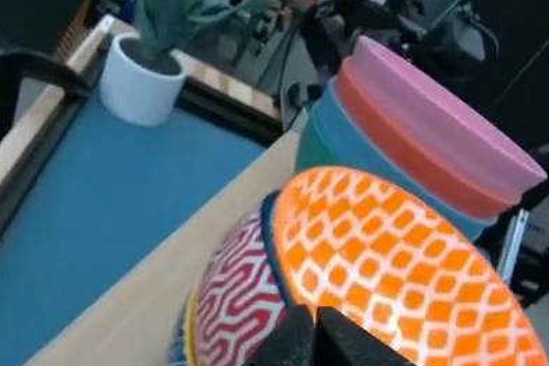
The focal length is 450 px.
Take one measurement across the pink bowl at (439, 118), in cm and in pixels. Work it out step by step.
Actual span ≈ 13.2 cm
Edge pixels: (353, 54), (528, 187)
Span in the image = sqrt((528 - 353)^2 + (187 - 54)^2) = 220 px
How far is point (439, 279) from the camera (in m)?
0.18
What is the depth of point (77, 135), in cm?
54.3
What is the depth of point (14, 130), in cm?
48.2
